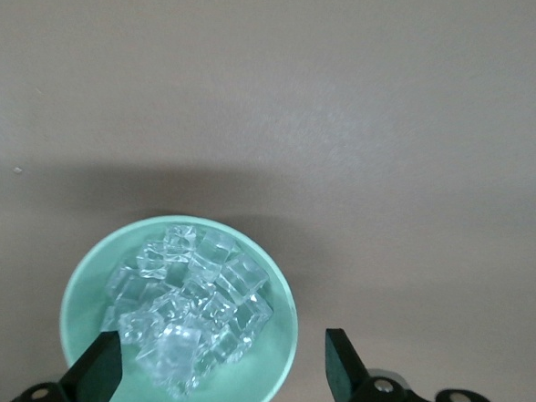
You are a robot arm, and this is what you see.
The fingertips would draw even with the pale green bowl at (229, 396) after a forward move of 4.7 centimetres.
I need to move sideways to line up with the ice cube at (209, 258), and the move is 1.1 centimetres to the left.
In the camera picture, the jaws need to travel toward the pale green bowl by going down.
To bring the jaws onto the ice cube at (209, 258) vertically in the wrist view, the gripper should travel 2.4 centimetres up.
The along-axis distance from the fingertips to the ice cube at (209, 258) works out to 5.4 centimetres.
